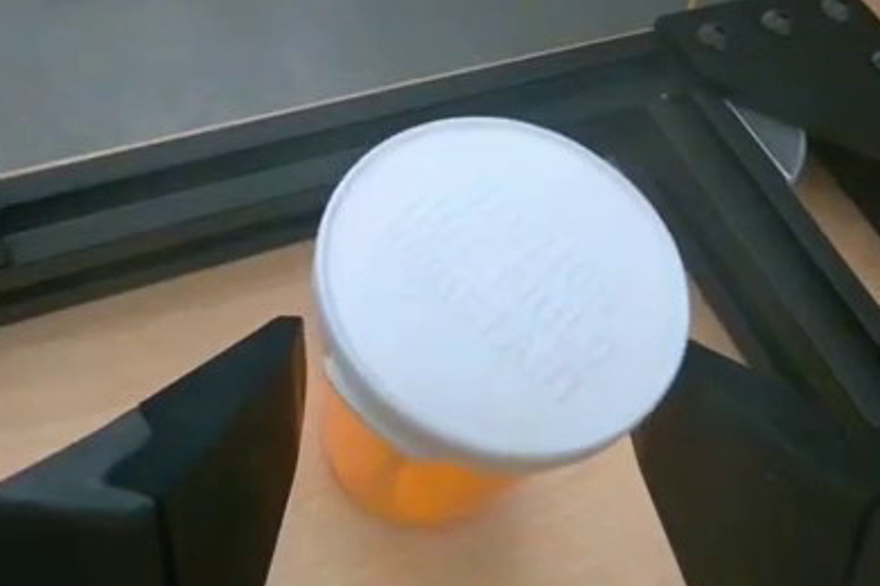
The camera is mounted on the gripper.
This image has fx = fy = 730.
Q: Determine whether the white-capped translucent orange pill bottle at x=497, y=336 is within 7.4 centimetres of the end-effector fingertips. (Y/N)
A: Y.
